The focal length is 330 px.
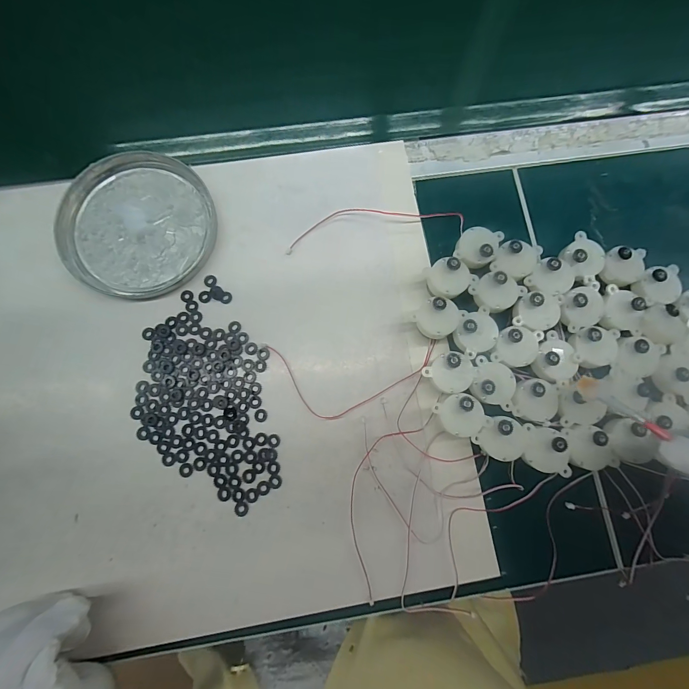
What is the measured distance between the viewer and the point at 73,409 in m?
0.267

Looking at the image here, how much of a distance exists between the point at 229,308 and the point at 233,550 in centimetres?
19.1

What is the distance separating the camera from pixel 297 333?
0.278m

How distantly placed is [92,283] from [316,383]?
0.679 feet

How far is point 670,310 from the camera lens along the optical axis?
258 millimetres

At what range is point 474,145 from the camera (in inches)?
12.32

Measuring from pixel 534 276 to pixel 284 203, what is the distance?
224mm

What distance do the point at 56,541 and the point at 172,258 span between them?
9.30 inches

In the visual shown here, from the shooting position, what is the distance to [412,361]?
27.8cm

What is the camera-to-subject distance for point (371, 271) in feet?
0.947

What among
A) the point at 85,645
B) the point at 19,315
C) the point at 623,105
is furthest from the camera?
the point at 623,105

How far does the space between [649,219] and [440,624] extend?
39.6 centimetres

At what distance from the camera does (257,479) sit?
10.15 inches

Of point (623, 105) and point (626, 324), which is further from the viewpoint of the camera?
point (623, 105)

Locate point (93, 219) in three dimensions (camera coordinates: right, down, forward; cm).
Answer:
(-22.2, -11.1, 29.0)

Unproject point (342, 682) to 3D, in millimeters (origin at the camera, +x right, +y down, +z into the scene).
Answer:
(-2, 217, 210)

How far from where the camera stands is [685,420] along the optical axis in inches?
9.60

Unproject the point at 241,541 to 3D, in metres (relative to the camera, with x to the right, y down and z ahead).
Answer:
(-0.078, 0.150, 0.250)

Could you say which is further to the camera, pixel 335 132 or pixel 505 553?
pixel 335 132

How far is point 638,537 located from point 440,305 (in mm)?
232

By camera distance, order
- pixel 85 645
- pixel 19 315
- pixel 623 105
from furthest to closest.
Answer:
1. pixel 623 105
2. pixel 19 315
3. pixel 85 645

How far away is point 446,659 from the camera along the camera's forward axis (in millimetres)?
221
